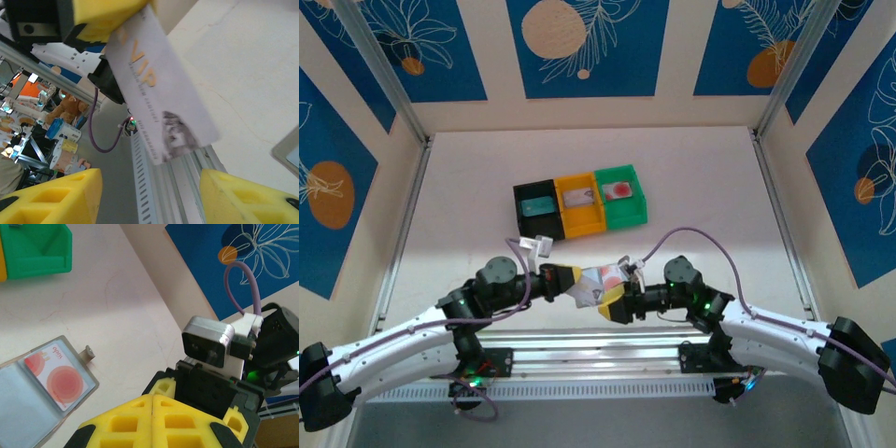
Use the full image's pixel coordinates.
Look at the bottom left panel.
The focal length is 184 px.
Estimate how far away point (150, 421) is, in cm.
6.6
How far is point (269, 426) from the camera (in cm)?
89.2
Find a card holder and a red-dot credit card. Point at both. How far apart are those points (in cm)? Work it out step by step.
Card holder: pixel (18, 410), depth ≈ 20.8 cm
Red-dot credit card: pixel (56, 378), depth ≈ 25.4 cm
Offset across the image ≈ 3.4 cm
Depth offset = 25.4 − 20.8 = 4.6 cm
Distance = √(offset across the image² + depth offset²) = √(3.4² + 4.6²) = 5.7 cm
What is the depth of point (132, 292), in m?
0.541
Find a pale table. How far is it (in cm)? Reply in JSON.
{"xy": [117, 294], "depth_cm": 47.9}
